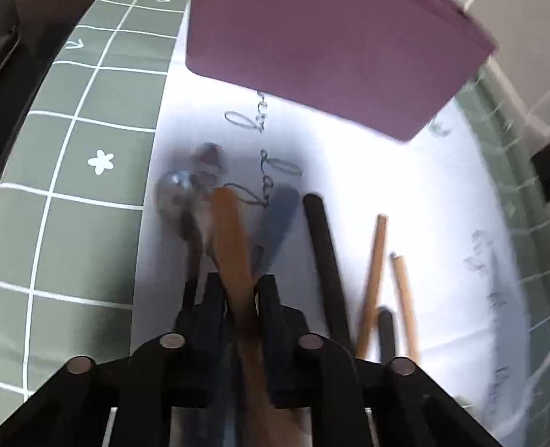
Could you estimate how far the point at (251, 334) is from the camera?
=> around 106 mm
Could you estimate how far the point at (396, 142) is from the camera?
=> around 213 mm
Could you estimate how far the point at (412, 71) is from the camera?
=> around 155 mm
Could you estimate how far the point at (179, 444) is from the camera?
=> around 99 mm
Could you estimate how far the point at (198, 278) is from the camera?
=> around 133 mm
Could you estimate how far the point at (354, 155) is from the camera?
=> around 193 mm
